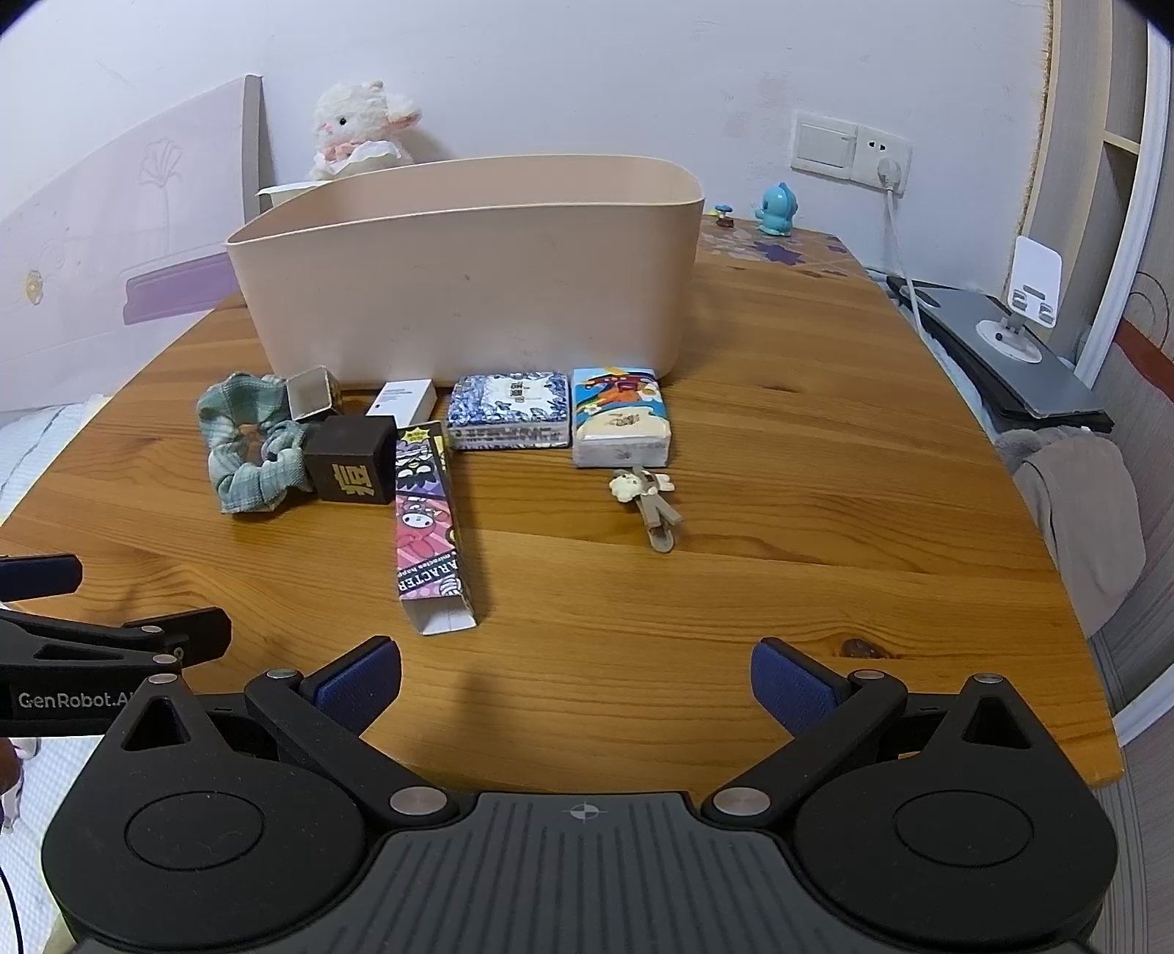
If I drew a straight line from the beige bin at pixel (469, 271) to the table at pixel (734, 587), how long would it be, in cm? 20.7 cm
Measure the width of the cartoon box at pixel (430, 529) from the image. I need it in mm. 25 mm
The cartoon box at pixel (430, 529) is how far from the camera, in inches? 8.8 in
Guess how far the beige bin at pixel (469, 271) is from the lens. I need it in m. 0.267 m
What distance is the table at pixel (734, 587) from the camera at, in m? 0.232 m
